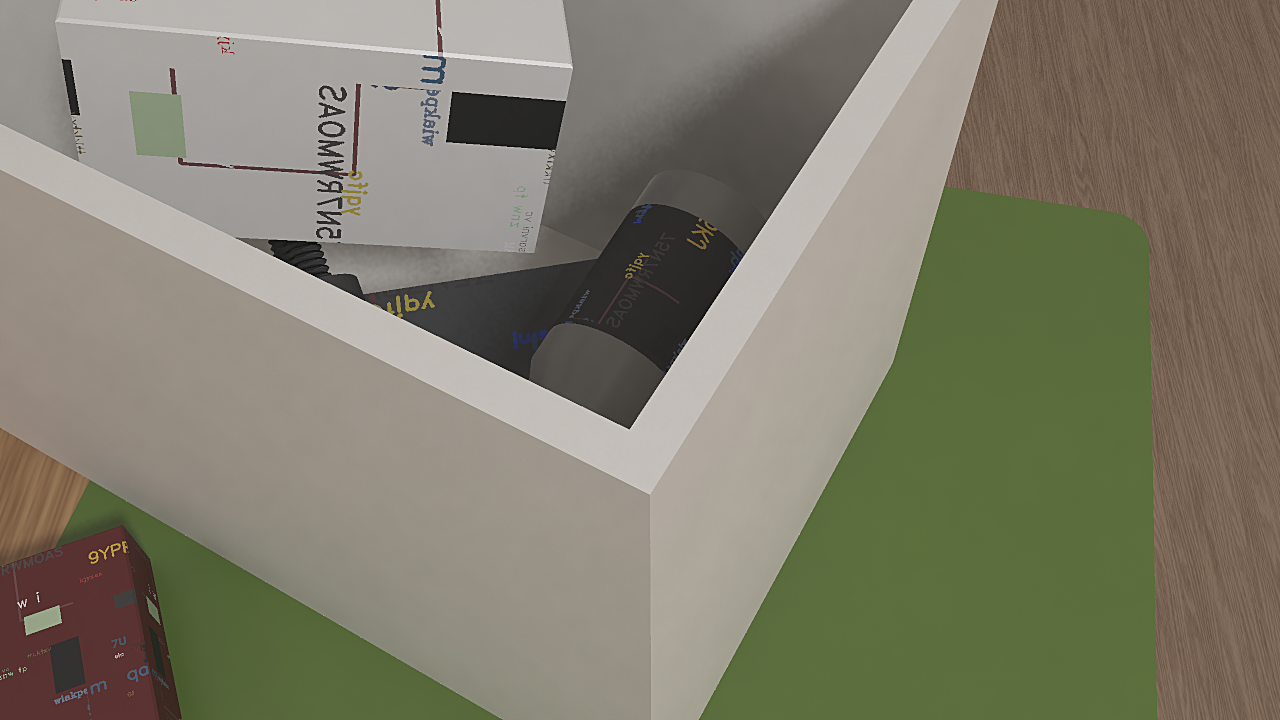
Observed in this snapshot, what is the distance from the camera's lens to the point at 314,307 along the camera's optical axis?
24.6cm

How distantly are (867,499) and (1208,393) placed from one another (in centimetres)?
126.2

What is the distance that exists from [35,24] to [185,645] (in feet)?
0.721

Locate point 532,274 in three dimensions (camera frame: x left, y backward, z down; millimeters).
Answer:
(37, -431, -30)

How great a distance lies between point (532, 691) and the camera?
1.220ft

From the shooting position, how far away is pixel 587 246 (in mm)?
532

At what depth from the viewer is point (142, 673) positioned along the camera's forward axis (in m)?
0.401

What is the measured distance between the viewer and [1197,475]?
1.495m

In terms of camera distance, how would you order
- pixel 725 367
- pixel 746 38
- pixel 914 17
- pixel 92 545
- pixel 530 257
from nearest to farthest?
pixel 725 367
pixel 914 17
pixel 746 38
pixel 92 545
pixel 530 257

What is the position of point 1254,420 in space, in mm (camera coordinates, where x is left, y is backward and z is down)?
(-764, -1537, 75)

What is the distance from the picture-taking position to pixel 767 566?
415 millimetres

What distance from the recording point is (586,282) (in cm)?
37.8

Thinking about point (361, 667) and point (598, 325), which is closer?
point (598, 325)

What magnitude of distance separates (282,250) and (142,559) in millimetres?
131

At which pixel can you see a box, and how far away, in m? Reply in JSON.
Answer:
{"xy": [326, 113], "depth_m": 0.339}

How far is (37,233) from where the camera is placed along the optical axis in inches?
11.30

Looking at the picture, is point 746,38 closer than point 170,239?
No

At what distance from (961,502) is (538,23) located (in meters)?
0.242
